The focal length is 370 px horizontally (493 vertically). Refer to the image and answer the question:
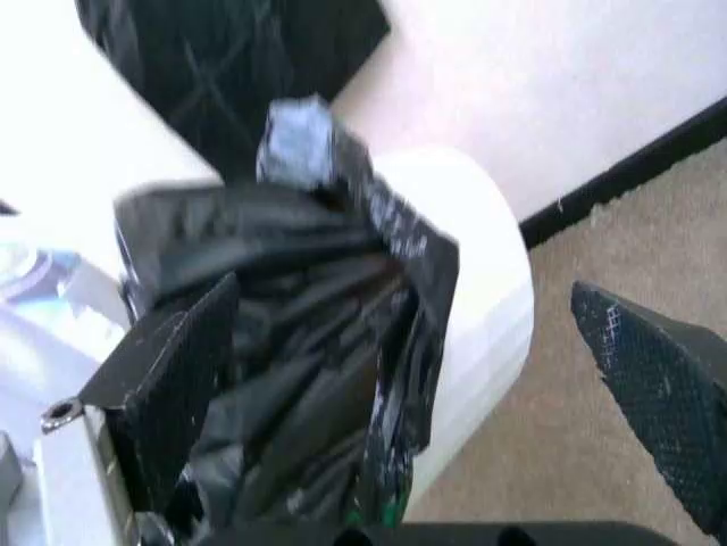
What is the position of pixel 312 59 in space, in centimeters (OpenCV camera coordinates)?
(-5.8, -20.2, 46.2)

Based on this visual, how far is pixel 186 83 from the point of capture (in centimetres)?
48.2

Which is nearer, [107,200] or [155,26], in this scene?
[155,26]

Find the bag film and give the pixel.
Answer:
(290,342)

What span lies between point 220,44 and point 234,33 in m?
0.022

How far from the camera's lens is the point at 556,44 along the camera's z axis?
47.0 centimetres

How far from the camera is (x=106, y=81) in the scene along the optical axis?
1.692ft

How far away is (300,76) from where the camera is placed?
0.474m

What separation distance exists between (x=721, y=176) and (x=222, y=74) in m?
0.701

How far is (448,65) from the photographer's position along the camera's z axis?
0.491m

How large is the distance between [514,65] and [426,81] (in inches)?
4.56

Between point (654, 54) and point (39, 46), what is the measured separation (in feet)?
2.676

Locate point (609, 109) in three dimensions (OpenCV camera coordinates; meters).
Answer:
(0.358, -0.176, 0.519)

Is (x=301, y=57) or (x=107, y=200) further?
(x=107, y=200)

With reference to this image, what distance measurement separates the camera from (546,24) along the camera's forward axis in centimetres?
45.6

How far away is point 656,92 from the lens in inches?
19.79

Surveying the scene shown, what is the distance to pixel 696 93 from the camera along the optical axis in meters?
0.503
